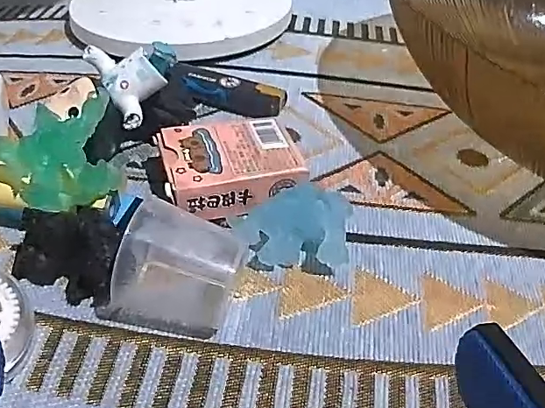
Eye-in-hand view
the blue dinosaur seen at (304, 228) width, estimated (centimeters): 4.3
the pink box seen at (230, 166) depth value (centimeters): 21.5
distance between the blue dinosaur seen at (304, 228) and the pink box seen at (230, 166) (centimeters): 4.0
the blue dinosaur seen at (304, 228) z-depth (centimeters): 19.7
